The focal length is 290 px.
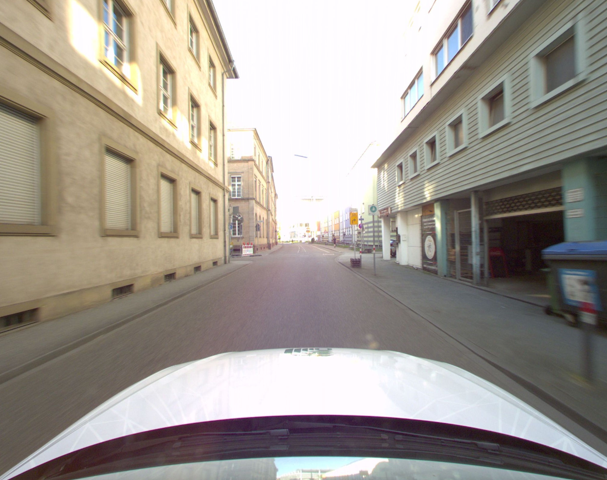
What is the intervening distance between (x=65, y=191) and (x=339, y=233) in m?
60.7

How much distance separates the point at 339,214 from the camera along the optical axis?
6371cm

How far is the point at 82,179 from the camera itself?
6418 mm

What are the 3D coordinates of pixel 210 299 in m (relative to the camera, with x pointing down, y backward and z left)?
(1.73, -8.71, 2.77)

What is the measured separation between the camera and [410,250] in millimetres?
15881

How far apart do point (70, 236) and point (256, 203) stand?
90.8 feet

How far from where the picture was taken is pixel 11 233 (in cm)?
506

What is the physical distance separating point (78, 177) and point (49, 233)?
1.38 m

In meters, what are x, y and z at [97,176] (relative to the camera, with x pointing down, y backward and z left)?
(-1.46, -6.83, 4.82)

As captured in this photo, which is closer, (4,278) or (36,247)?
(4,278)

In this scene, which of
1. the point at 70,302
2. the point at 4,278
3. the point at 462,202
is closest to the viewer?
the point at 4,278

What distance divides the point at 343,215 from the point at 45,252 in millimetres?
54620

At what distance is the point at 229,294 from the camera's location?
932cm

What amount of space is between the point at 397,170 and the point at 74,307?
1467cm

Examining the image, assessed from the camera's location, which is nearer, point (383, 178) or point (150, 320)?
point (150, 320)

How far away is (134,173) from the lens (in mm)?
8551

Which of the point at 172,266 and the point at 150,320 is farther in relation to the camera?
the point at 172,266

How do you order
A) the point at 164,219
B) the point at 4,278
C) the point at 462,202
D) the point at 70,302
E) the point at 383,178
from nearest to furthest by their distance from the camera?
the point at 4,278
the point at 70,302
the point at 164,219
the point at 462,202
the point at 383,178

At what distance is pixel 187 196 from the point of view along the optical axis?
1244 cm

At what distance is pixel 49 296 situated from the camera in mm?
5542

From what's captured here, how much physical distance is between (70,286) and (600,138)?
33.8 ft

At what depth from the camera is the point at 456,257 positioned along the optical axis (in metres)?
10.9

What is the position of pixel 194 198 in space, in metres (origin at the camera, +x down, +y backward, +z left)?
(-1.95, -13.78, 5.13)
